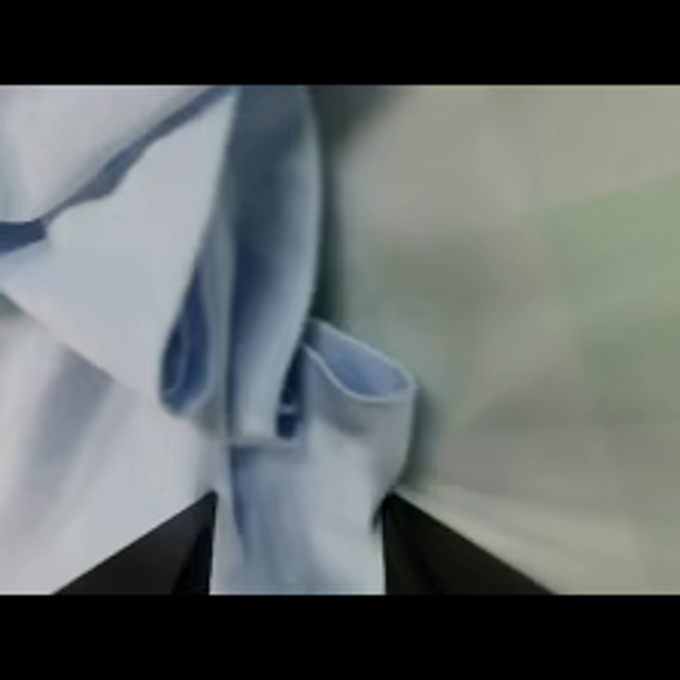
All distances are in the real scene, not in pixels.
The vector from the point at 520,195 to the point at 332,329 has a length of 5 cm.
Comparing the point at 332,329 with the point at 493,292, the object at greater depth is the point at 332,329.
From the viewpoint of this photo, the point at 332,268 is 15 cm away.
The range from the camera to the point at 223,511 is 18 cm.
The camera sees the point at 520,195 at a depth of 12 cm.
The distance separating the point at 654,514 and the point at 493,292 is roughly 5 cm.
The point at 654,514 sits 13 cm from the camera.
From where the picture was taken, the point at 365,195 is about 14 cm away.
